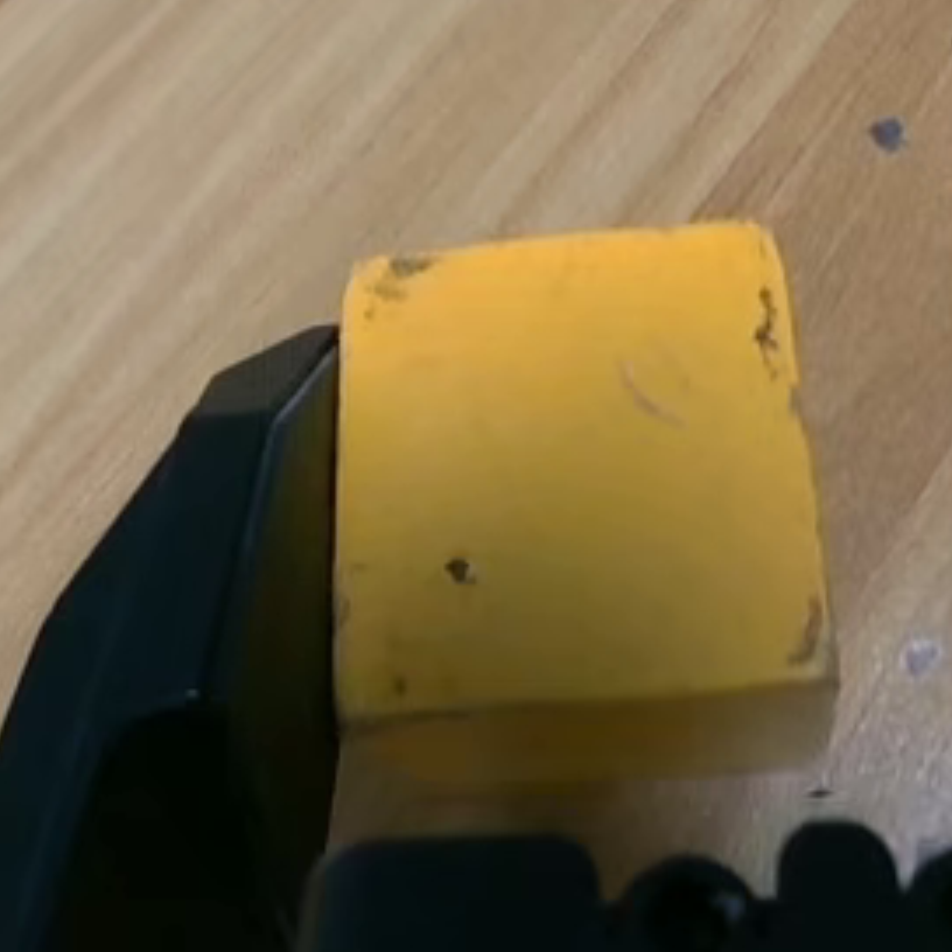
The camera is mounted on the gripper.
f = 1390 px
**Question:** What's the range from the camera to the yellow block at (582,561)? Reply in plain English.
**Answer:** The yellow block at (582,561) is at a depth of 10.5cm.

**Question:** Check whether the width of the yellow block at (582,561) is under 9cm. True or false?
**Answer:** true

